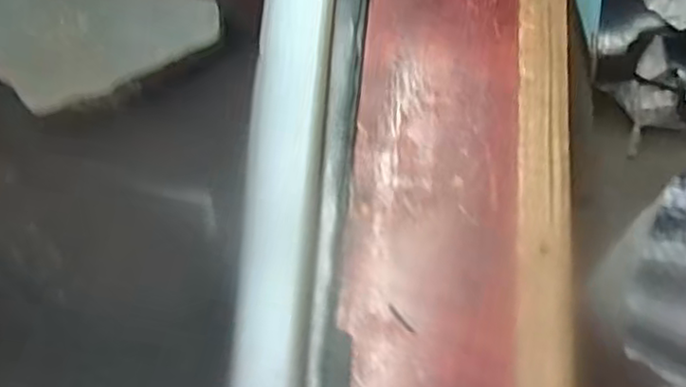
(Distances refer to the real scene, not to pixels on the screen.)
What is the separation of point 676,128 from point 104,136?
1.186 meters

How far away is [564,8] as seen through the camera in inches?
18.17

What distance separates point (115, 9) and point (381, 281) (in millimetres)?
235

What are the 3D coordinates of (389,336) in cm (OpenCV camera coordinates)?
(2.9, 8.7, 42.1)

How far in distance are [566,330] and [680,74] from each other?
1.035 meters

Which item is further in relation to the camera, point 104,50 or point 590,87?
point 590,87

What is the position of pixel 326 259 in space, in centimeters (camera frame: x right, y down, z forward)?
(-1.0, 4.1, 42.9)

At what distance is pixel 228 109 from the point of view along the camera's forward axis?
0.433 metres

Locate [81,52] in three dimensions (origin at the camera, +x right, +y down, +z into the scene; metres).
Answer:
(-0.155, -0.084, 0.426)

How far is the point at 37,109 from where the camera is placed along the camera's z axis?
0.413m

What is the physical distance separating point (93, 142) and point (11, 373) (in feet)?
0.433

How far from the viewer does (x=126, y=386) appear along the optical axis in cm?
37.3

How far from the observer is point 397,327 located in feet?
1.387

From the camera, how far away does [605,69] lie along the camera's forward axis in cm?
128.8

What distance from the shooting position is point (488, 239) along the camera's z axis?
1.428 ft

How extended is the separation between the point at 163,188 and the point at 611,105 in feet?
3.611

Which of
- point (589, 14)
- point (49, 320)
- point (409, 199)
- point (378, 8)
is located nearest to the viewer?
point (49, 320)

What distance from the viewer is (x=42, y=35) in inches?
17.23

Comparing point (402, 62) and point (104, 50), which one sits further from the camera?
point (402, 62)

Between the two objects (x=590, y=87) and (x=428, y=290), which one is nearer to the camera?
(x=428, y=290)

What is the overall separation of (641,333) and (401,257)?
20.8 centimetres

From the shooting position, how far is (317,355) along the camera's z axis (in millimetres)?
411

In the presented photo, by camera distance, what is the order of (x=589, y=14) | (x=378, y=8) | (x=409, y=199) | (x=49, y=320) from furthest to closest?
(x=589, y=14)
(x=378, y=8)
(x=409, y=199)
(x=49, y=320)
